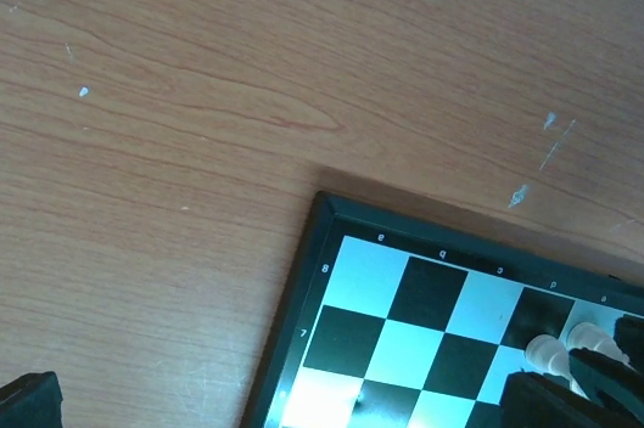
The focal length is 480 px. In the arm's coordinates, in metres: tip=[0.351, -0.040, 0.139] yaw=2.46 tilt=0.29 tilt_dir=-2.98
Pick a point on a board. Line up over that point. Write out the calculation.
Board: at (408, 316)
Going straight down, the gripper lands at: (228, 247)
Gap right in the picture ≈ 0.081 m
Gap up in the picture ≈ -0.033 m
Picture right, in the arm's axes = (cos(yaw), sin(yaw)) = (cos(2.46), sin(2.46)) = (-0.777, 0.630)
Picture up, in the arm's axes = (-sin(yaw), cos(yaw)) = (-0.630, -0.777)
Move = gap right × picture right + gap up × picture up = 0.081 × (-0.777, 0.630) + (-0.033) × (-0.630, -0.777) = (-0.042, 0.077) m
Goal = tip + move = (0.351, -0.040) + (-0.042, 0.077) = (0.309, 0.037) m
Distance to move = √((-0.042)² + 0.077²) = 0.088 m
Lined up already (within 0.02 m)? 0.088 ≥ 0.02, so no
